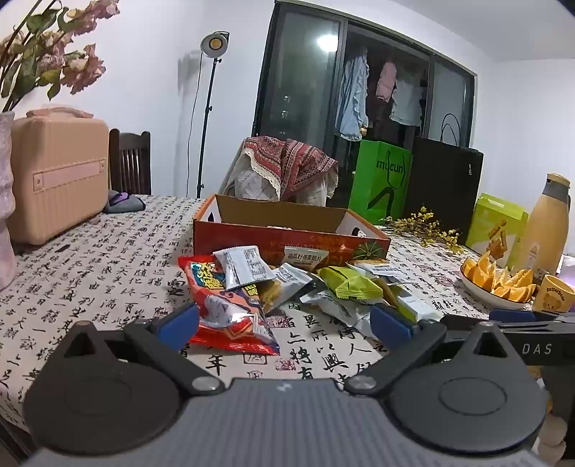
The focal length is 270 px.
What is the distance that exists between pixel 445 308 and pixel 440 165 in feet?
1.942

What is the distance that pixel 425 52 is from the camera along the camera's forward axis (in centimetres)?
206.6

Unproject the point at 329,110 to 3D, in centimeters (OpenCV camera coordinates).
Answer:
(38.9, -112.9, 214.8)

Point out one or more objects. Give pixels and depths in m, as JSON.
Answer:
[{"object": "red packet", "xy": [230, 308], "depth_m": 0.256}]

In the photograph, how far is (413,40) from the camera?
191.2cm

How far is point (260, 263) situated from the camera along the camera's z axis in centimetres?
33.7

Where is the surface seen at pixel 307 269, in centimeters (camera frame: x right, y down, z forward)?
(3.3, 4.4, 39.9)

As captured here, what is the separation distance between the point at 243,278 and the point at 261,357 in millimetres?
103

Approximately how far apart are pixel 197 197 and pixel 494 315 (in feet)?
6.452

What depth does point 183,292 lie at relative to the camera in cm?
32.9

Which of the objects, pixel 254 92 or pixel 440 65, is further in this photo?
pixel 440 65

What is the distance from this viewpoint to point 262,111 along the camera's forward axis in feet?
6.689

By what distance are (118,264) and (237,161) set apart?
115.6 cm

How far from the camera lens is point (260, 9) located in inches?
64.13

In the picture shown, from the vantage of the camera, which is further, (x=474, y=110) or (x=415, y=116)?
(x=415, y=116)

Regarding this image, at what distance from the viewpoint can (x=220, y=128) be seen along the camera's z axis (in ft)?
6.104

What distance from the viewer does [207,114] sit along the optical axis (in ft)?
5.657
